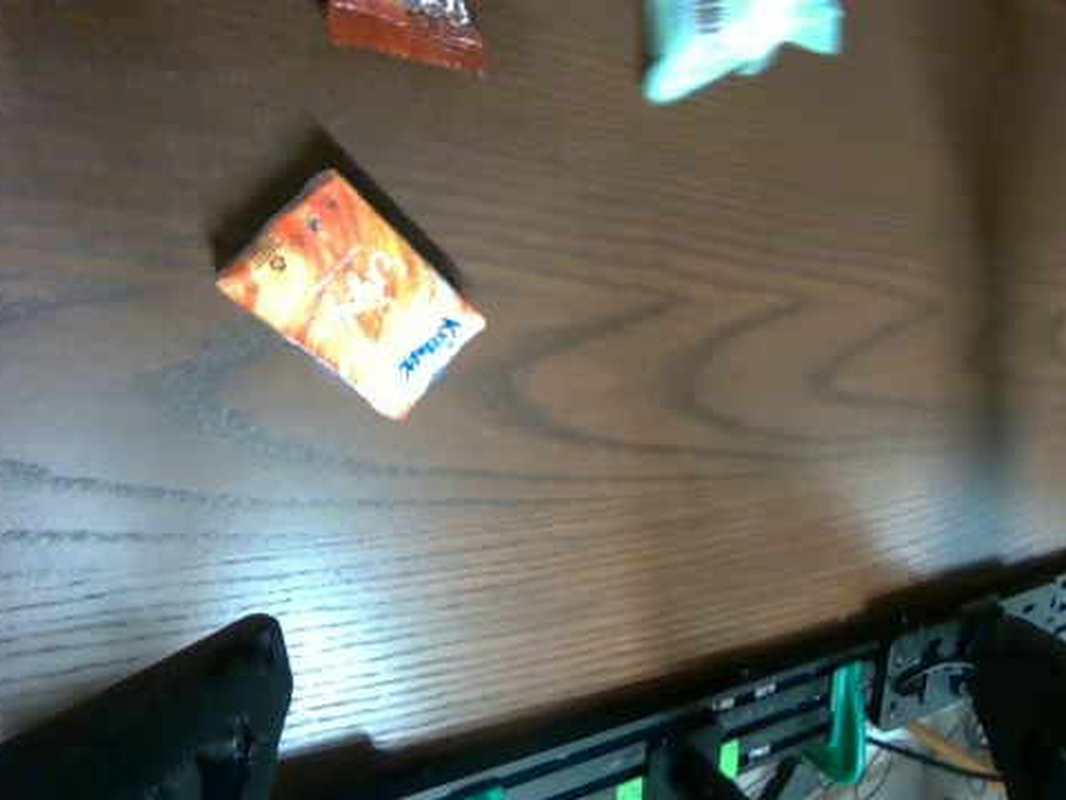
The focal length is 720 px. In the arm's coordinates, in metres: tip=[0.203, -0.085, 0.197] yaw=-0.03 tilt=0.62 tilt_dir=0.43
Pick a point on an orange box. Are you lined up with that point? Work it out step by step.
Orange box: at (329, 276)
Going straight down, the gripper lands at: (320, 397)
Error right in the image: about 0.000 m
Error up in the image: about 0.045 m
Image right, in the arm's axes = (cos(yaw), sin(yaw)) = (cos(-0.03), sin(-0.03)) = (1.000, -0.030)
Image up, in the arm's axes = (-sin(yaw), cos(yaw)) = (0.030, 1.000)
Move = error right * image right + error up * image up = 0.000 * (1.000, -0.030) + 0.045 * (0.030, 1.000) = (0.001, 0.045) m
New position = tip + move = (0.203, -0.085) + (0.001, 0.045) = (0.204, -0.040) m
Distance to move = sqrt(0.001^2 + 0.045^2) = 0.045 m
Lined up (within 0.02 m)? 0.045 >= 0.02, so no
